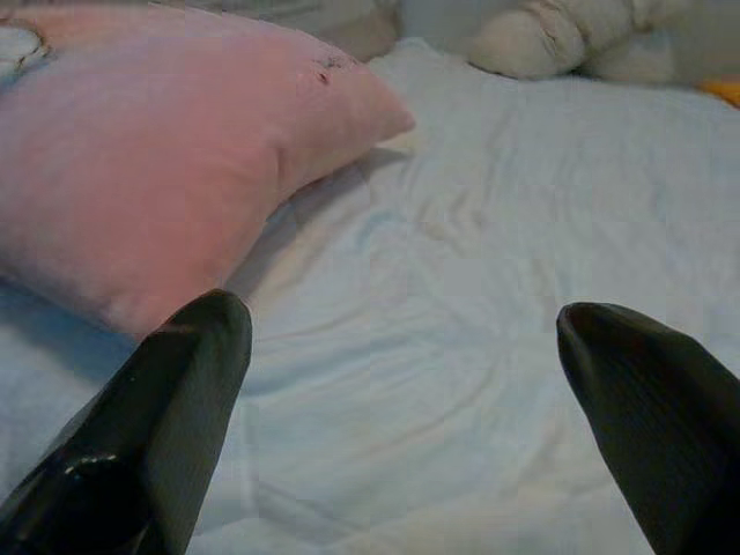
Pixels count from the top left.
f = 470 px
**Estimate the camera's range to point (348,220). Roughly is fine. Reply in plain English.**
The camera is 413 millimeters from point (348,220).

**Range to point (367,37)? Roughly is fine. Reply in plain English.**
Point (367,37) sits about 981 millimeters away.

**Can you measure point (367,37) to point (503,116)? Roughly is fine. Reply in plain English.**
I get 420 millimeters.

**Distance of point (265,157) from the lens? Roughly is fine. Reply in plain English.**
The depth is 295 millimeters.

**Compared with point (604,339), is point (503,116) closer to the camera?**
No

